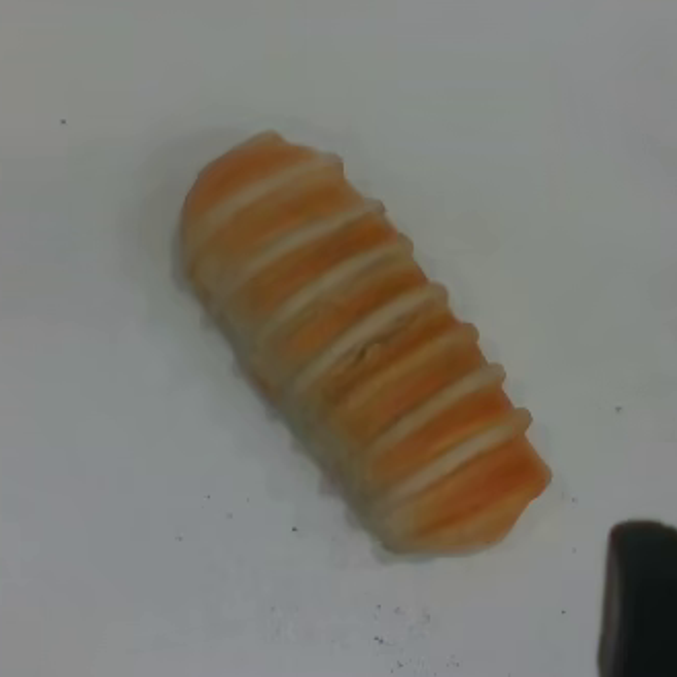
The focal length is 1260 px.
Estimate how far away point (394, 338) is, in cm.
30.8
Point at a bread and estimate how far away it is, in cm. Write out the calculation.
Location: (354, 340)
Edge pixels: (218, 159), (499, 539)
Apparent size = sqrt((499 - 218)^2 + (539 - 159)^2) = 473 px
Real size: about 11.8 cm
Distance = focal length * real size / apparent size = 1260 * 11.8 / 473 = 31.4 cm
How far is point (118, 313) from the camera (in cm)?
33.6
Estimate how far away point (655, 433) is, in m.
0.358
